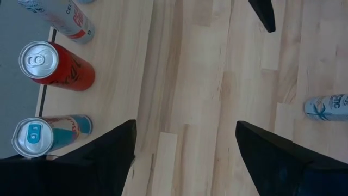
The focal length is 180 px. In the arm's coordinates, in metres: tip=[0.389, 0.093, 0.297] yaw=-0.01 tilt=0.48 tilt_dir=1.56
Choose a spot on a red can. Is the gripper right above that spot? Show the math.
Red can: pixel (55, 67)
Going straight down, the gripper lands at: (179, 125)
Gap right in the image ≈ -0.181 m
Gap up in the image ≈ 0.082 m
Image right, in the arm's axes = (cos(yaw), sin(yaw)) = (cos(-0.01), sin(-0.01)) = (1.000, -0.010)
Image up, in the arm's axes = (-sin(yaw), cos(yaw)) = (0.010, 1.000)
Move = gap right × image right + gap up × image up = -0.181 × (1.000, -0.010) + 0.082 × (0.010, 1.000) = (-0.180, 0.084) m
Target = tip + move = (0.389, 0.093) + (-0.180, 0.084) = (0.209, 0.177) m
Distance to move = √((-0.180)² + 0.084²) = 0.199 m
Lined up (within 0.02 m)? 0.199 ≥ 0.02, so no
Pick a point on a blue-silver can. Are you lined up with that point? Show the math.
Blue-silver can: pixel (49, 133)
Going straight down, the gripper lands at: (179, 125)
Gap right in the image ≈ -0.177 m
Gap up in the image ≈ -0.009 m
Image right, in the arm's axes = (cos(yaw), sin(yaw)) = (cos(-0.01), sin(-0.01)) = (1.000, -0.010)
Image up, in the arm's axes = (-sin(yaw), cos(yaw)) = (0.010, 1.000)
Move = gap right × image right + gap up × image up = -0.177 × (1.000, -0.010) + (-0.009) × (0.010, 1.000) = (-0.177, -0.007) m
Target = tip + move = (0.389, 0.093) + (-0.177, -0.007) = (0.212, 0.086) m
Distance to move = √((-0.177)² + (-0.007)²) = 0.177 m
Lined up (within 0.02 m)? 0.177 ≥ 0.02, so no
